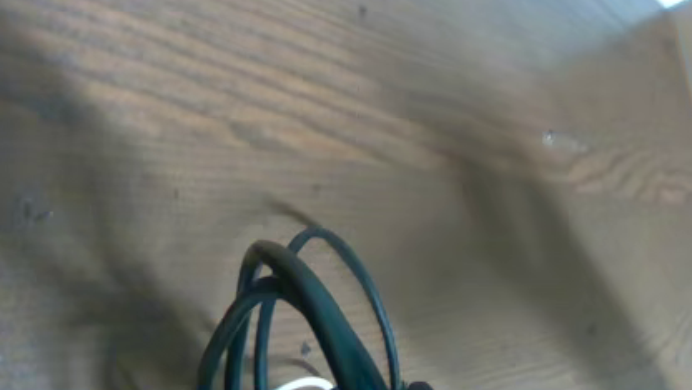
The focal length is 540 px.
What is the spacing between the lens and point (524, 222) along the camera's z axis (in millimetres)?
426

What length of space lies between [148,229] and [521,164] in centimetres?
31.8

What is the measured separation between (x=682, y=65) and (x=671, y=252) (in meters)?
0.394

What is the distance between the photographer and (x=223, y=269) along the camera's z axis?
24.0cm

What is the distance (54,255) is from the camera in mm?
196

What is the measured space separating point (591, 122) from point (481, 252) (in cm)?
27.5

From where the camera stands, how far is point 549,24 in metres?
0.551

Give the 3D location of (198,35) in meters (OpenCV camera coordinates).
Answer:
(-0.070, -0.076, 0.261)

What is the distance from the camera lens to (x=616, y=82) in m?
0.648

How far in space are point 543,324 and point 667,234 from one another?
33.3 cm

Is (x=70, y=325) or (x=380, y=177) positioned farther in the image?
(x=380, y=177)

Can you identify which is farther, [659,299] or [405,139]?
[659,299]

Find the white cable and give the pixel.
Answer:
(306,382)

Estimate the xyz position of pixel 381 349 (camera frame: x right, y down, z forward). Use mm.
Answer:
(19, 83, 290)

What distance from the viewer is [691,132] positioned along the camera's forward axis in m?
0.828

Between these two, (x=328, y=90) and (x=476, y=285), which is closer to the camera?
(x=328, y=90)

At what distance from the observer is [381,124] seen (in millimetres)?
335

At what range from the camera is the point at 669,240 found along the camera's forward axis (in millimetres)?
637
